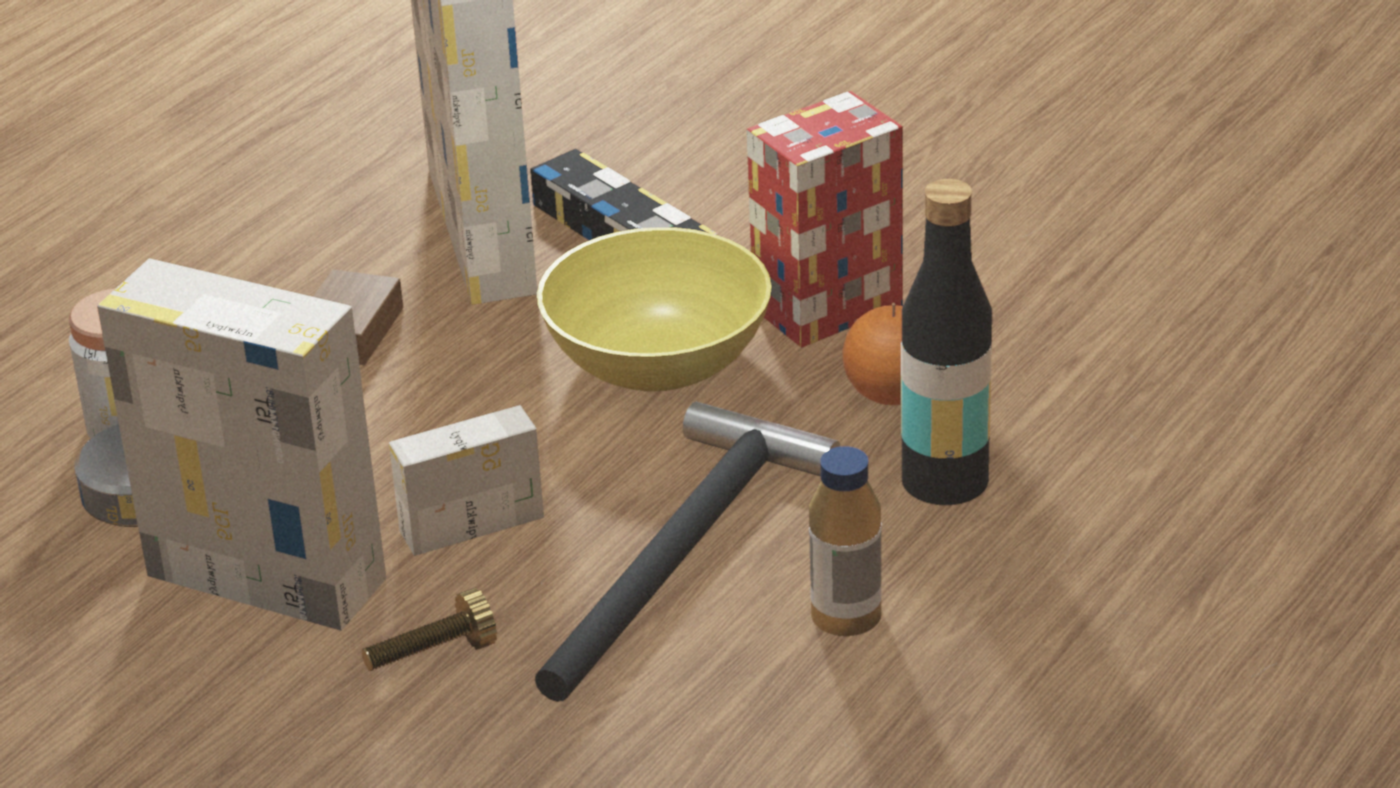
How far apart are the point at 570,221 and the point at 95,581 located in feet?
1.71

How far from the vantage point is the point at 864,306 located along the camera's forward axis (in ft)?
7.17

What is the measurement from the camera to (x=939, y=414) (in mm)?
1966

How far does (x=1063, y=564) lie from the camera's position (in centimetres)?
195.2

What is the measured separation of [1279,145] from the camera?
7.807ft

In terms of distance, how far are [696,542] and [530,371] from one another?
9.95 inches

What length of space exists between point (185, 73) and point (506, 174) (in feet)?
1.61

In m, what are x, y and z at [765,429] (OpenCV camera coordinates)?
(0.045, 0.025, 2.045)

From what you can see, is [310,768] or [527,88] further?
[527,88]

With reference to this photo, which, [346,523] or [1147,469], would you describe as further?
[1147,469]

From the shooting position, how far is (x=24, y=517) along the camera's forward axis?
203.9cm

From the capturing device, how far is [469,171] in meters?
2.17

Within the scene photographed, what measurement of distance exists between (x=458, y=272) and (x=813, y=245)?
305 millimetres

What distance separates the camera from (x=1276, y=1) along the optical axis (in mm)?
2579

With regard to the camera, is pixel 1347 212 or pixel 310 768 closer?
pixel 310 768

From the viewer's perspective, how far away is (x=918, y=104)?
2.46 m

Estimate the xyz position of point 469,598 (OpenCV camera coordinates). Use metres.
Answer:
(-0.147, 0.130, 1.888)
